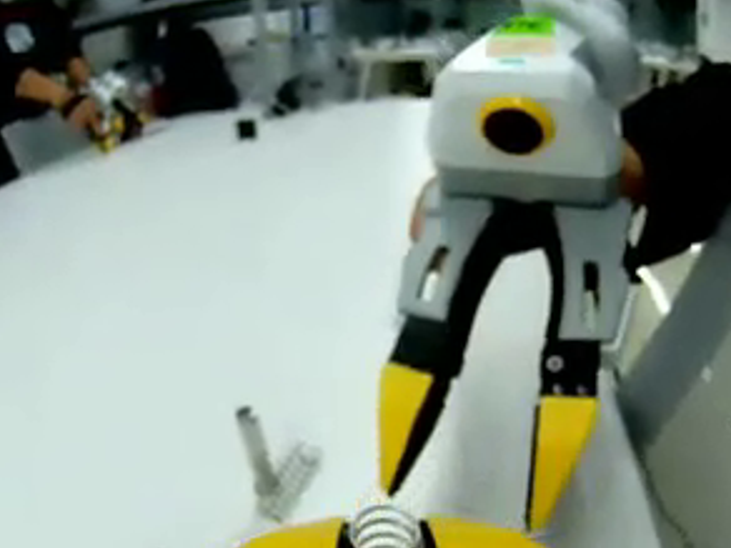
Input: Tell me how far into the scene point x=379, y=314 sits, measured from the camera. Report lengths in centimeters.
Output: 45.4 cm
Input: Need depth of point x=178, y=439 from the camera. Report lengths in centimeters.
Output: 32.2 cm
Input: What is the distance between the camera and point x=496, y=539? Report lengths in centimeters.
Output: 9.3 cm
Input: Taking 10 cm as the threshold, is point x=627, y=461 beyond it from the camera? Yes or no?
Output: yes
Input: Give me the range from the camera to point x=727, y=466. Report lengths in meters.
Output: 0.231 m
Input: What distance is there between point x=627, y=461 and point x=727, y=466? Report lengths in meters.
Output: 0.063 m
